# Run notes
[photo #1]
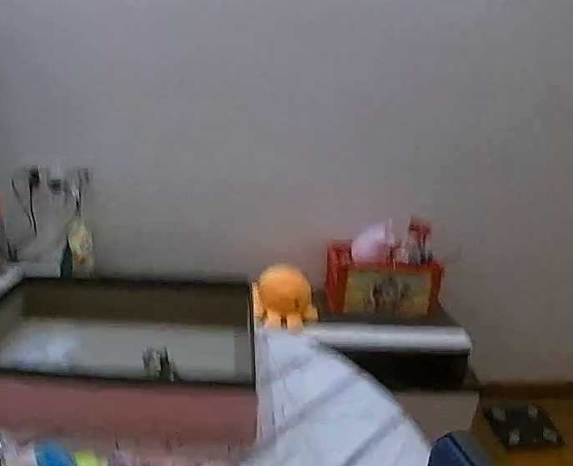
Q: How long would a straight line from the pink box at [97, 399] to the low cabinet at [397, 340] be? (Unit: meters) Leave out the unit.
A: 1.05
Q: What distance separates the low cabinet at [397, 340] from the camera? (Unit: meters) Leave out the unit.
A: 1.30
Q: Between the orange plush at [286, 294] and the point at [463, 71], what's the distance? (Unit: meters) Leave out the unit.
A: 0.91
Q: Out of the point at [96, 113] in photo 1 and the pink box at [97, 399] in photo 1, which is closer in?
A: pink box at [97, 399] in photo 1
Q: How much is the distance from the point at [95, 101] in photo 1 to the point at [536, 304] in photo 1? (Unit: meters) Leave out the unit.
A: 1.65
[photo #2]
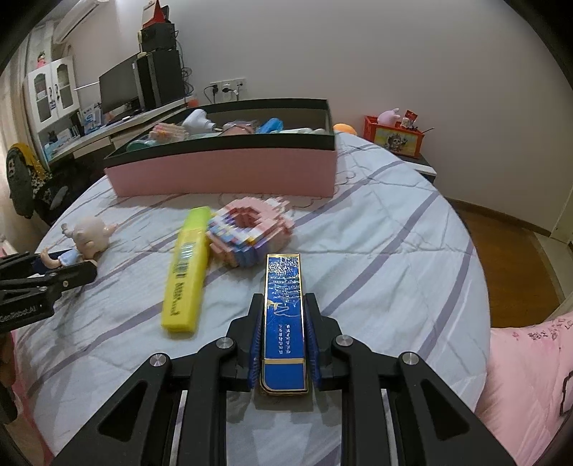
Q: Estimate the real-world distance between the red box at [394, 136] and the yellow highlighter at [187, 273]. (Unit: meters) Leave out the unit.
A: 1.23
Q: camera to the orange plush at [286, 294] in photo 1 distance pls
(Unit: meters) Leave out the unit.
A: 1.33
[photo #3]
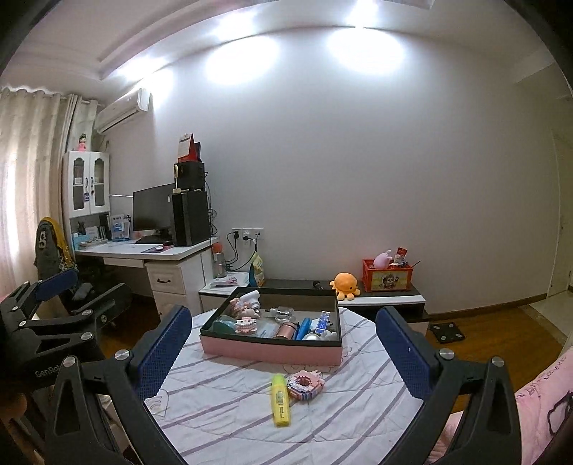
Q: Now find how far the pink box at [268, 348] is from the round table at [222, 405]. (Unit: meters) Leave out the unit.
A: 0.14
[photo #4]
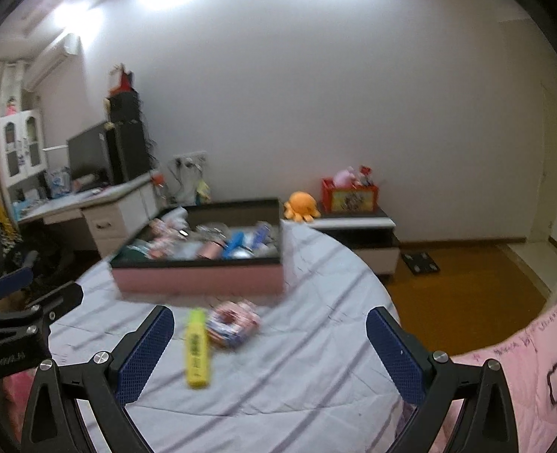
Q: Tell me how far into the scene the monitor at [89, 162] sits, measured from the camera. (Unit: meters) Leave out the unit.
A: 1.22
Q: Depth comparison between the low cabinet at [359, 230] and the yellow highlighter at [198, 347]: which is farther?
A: low cabinet
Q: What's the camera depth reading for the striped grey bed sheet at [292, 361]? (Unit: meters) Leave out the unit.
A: 0.20
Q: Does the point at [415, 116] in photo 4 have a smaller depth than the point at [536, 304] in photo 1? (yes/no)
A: yes
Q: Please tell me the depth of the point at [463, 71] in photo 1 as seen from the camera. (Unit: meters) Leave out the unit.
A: 1.53
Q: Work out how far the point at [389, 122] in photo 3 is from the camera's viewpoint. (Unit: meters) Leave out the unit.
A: 1.27
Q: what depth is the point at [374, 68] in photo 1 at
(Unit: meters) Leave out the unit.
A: 1.51
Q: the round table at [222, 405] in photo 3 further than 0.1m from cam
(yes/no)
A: yes
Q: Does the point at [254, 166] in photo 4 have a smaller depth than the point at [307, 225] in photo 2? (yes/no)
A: no
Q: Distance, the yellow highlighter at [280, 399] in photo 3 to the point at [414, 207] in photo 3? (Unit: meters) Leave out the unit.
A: 1.53
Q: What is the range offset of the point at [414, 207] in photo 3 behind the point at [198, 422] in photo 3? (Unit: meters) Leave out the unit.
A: 1.14
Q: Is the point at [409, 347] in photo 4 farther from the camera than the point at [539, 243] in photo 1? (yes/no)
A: no
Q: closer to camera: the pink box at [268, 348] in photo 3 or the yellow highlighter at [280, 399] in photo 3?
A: yellow highlighter
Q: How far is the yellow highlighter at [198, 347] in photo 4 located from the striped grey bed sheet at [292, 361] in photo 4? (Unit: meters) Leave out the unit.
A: 0.10
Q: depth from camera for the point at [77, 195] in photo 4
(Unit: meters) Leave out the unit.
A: 1.16
